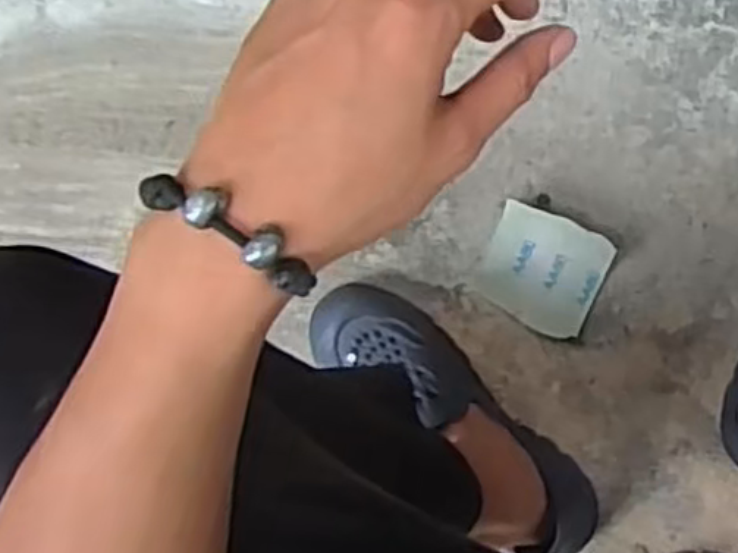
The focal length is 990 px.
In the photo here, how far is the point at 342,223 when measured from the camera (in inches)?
13.19

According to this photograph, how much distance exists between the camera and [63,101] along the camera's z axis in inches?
36.60

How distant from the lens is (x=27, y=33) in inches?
36.34

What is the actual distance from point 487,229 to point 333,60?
522mm

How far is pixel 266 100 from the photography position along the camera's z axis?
336 mm

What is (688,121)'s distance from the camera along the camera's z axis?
0.78 m

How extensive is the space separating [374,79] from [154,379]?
0.399ft

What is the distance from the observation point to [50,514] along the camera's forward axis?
0.37 m

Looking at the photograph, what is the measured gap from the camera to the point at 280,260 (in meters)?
0.33

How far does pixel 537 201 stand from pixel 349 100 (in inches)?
20.54

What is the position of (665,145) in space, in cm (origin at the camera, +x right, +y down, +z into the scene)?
(24.3, -10.8, 78.9)

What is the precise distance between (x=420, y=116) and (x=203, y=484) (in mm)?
150

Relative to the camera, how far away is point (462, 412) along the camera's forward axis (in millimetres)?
758

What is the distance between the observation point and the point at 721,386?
79.0cm

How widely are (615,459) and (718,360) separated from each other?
0.12 metres

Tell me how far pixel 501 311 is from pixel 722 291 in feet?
0.61

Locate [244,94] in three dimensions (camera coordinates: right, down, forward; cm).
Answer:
(-4.0, -6.1, 34.6)

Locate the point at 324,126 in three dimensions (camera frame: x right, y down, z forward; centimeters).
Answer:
(-1.3, -4.8, 32.3)
